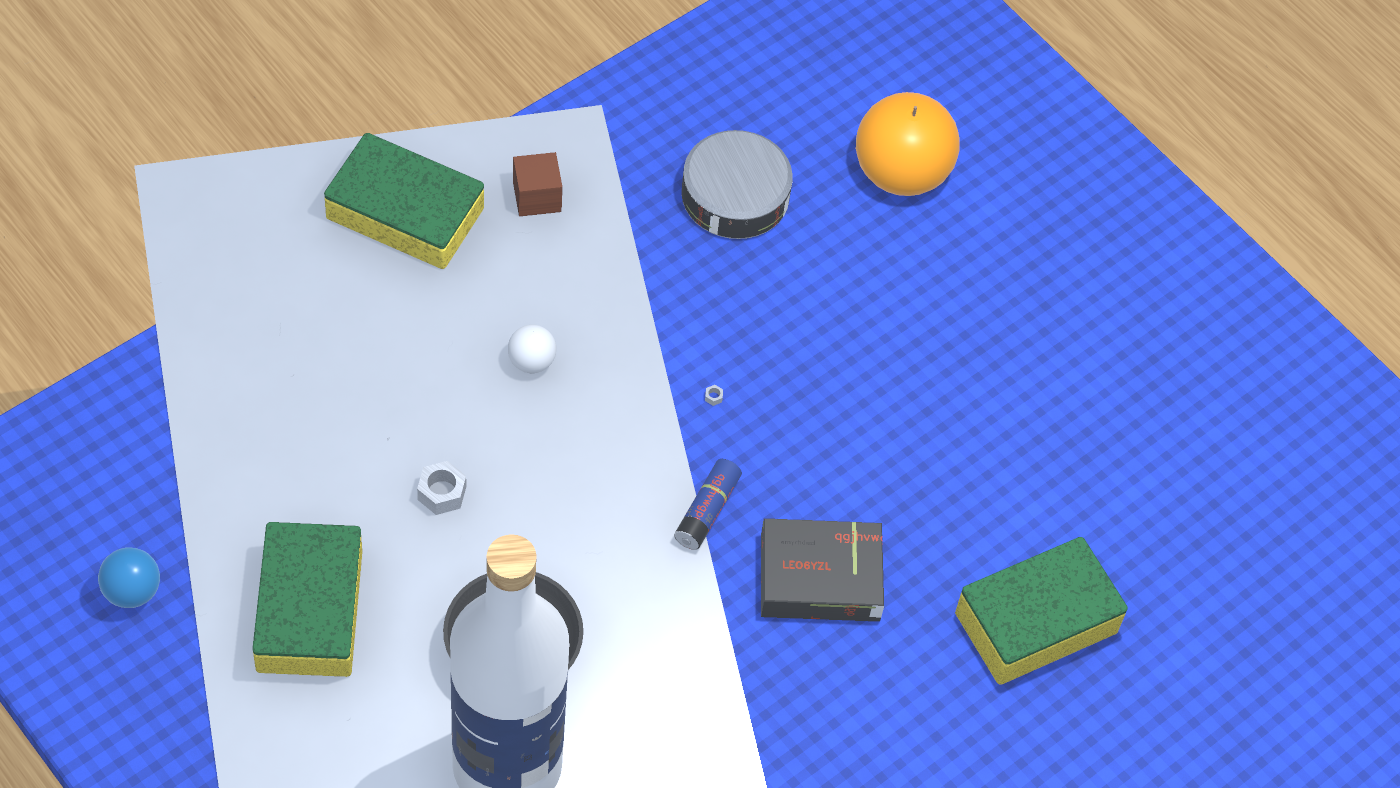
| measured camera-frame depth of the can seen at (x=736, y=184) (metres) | 2.20 |
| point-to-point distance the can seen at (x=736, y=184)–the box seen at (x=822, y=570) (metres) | 0.34 |
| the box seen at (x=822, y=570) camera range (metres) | 2.04 |
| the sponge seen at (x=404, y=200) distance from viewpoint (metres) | 2.18 |
